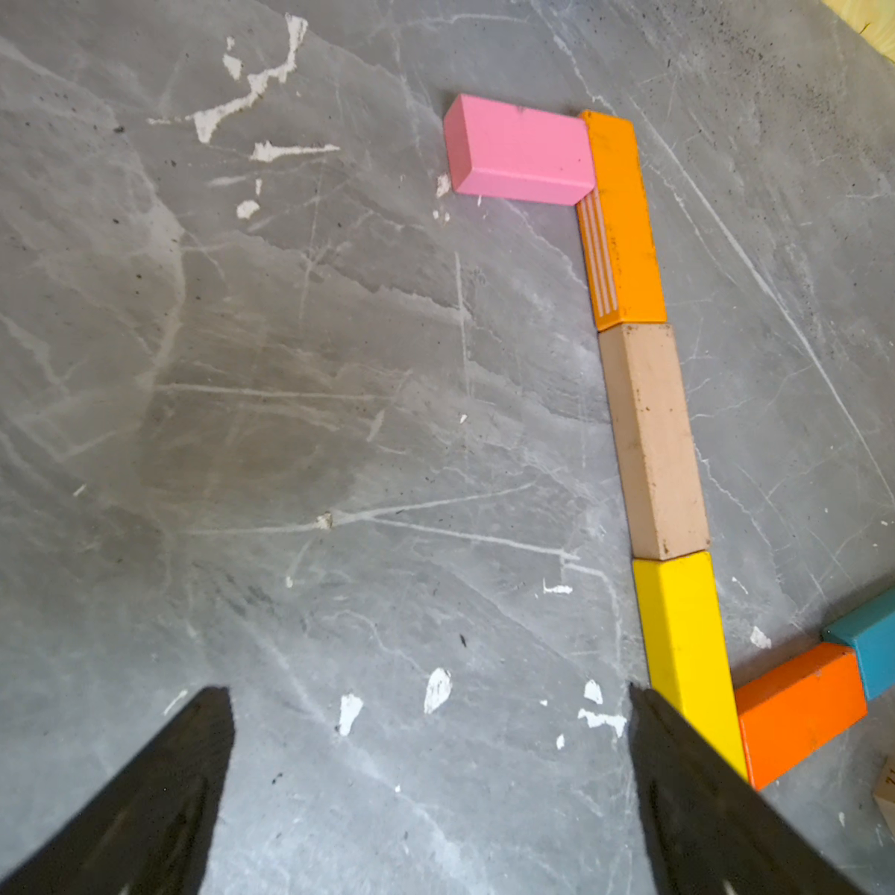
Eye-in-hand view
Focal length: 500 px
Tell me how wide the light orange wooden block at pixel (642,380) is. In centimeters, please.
About 3.2 centimeters.
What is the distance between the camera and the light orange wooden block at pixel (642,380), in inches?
About 7.9 inches.
